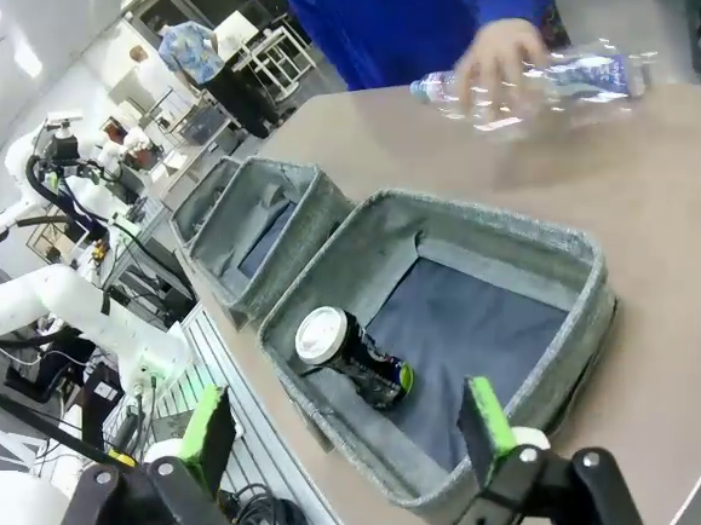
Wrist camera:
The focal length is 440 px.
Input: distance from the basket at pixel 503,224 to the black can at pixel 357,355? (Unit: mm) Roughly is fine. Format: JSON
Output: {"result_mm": 160}
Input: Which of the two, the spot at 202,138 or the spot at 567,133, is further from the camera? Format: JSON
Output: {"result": "spot at 202,138"}
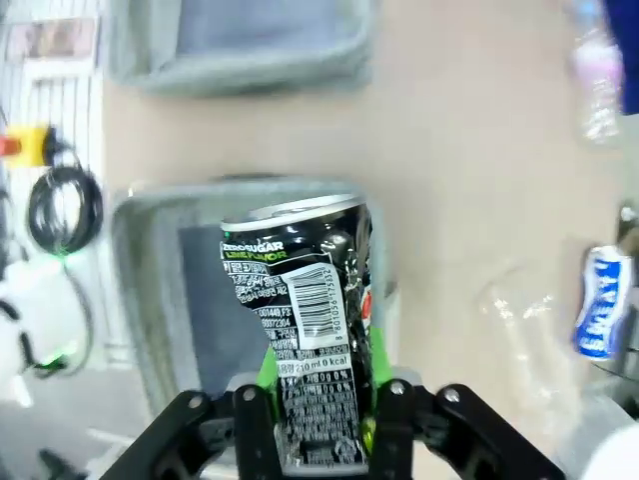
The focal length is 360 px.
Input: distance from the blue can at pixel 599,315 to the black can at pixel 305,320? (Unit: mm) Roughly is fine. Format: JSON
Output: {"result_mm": 390}
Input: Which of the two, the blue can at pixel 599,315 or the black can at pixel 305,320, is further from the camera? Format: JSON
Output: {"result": "blue can"}
